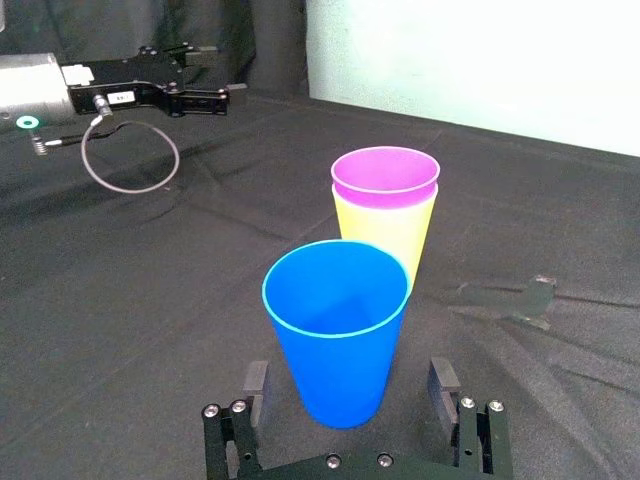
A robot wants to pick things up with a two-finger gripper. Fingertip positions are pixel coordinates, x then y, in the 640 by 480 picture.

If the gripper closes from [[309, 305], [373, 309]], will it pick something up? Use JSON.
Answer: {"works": false, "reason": "too_narrow"}

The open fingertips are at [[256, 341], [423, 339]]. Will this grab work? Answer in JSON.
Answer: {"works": true}

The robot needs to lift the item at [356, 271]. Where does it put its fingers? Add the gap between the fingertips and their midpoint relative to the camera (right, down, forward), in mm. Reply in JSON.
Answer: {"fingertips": [[250, 332], [427, 323]], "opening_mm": 85, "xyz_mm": [7, 39, 188]}

